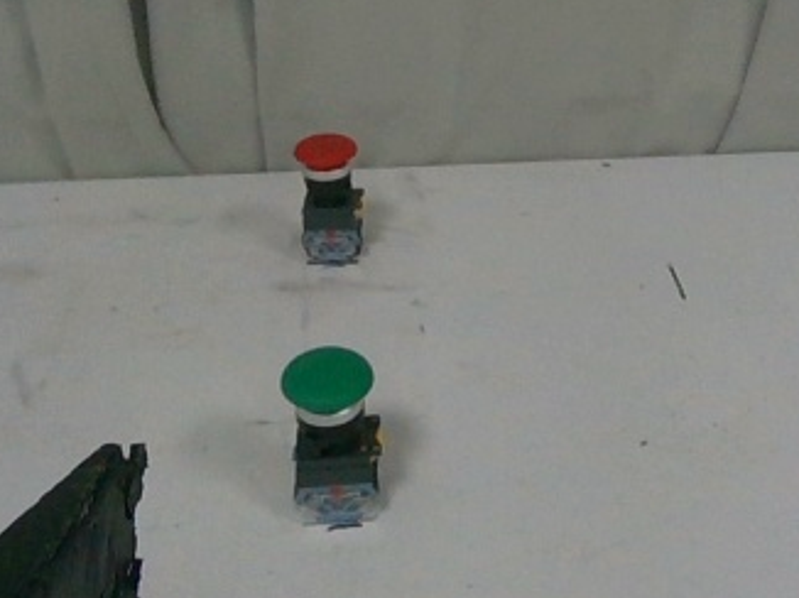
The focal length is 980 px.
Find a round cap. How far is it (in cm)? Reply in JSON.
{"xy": [329, 378], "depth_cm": 40.1}
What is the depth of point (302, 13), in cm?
62.9
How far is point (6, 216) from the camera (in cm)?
67.0
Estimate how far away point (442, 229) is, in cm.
64.4
